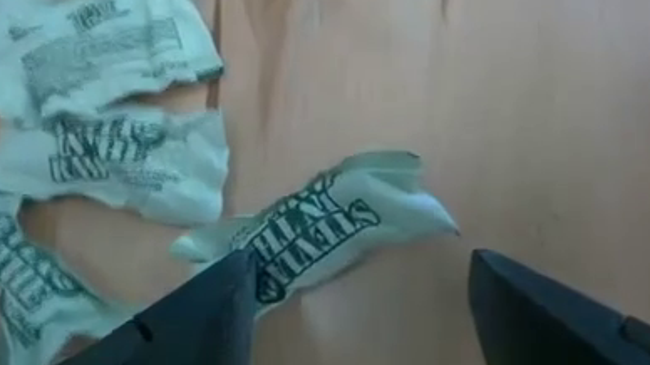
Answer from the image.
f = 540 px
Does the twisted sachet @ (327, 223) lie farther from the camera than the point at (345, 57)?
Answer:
no
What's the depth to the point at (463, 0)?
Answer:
0.129 m
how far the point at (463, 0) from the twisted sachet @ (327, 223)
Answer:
0.064 m
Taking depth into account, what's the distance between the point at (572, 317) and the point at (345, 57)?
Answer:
0.078 m
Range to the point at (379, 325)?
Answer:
0.111 m
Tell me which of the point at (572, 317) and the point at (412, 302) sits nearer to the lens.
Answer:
the point at (572, 317)
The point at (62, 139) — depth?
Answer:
0.121 m
